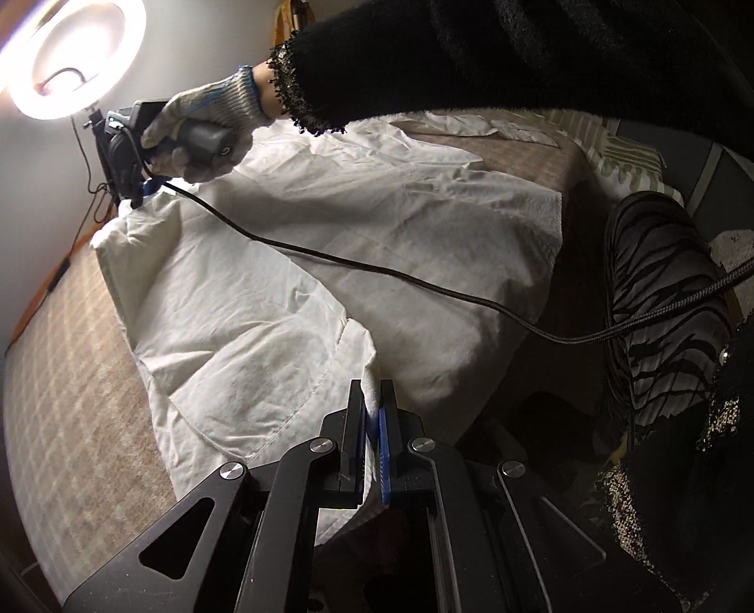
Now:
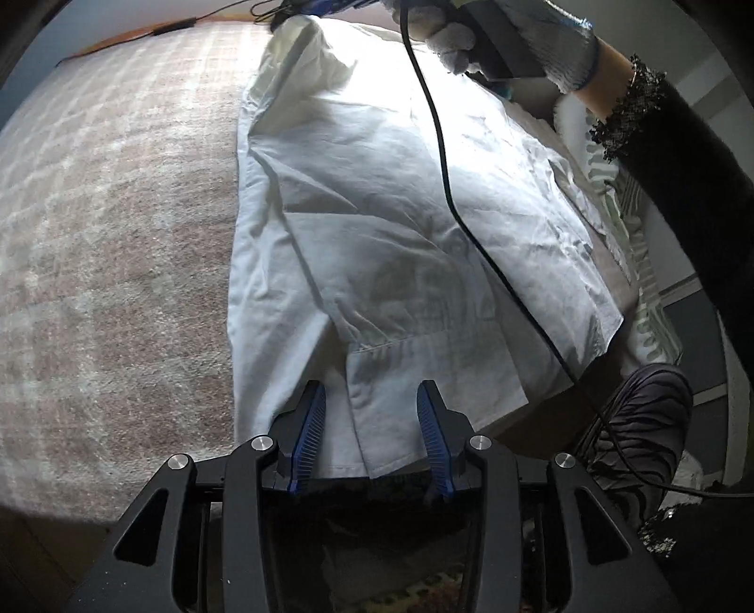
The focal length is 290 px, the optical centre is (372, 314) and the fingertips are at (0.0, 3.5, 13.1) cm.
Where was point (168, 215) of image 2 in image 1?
[127, 435]
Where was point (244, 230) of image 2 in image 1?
[155, 425]
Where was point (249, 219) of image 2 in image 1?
[154, 414]
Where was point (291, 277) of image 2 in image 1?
[190, 439]
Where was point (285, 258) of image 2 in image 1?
[183, 429]
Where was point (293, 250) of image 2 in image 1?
[183, 420]
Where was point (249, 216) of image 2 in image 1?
[154, 412]
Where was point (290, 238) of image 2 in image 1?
[179, 413]
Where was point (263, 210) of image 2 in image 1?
[160, 402]
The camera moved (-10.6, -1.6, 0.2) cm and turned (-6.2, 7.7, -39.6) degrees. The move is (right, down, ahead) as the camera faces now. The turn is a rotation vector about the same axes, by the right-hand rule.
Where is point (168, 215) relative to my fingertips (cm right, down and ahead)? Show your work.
Same point in image 1: (127, 435)
Lens distortion: too large to triangulate
Estimated depth: about 11.5 cm
Right of the camera: about -10.4 cm
Down from the camera: about -5.0 cm
Offset = (right, down, depth) - fingertips = (-10.4, -5.0, 11.5) - (0.0, 3.5, 13.1) = (-10.4, -8.5, -1.6) cm
Between the fingers? no
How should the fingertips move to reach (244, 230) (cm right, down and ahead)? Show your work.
Same point in image 1: (155, 425)
Lens distortion: too large to triangulate
Estimated depth: about 11.5 cm
Right of the camera: about -5.7 cm
Down from the camera: about -3.7 cm
Offset = (right, down, depth) - fingertips = (-5.7, -3.7, 11.5) - (0.0, 3.5, 13.1) = (-5.7, -7.2, -1.6) cm
Between the fingers? no
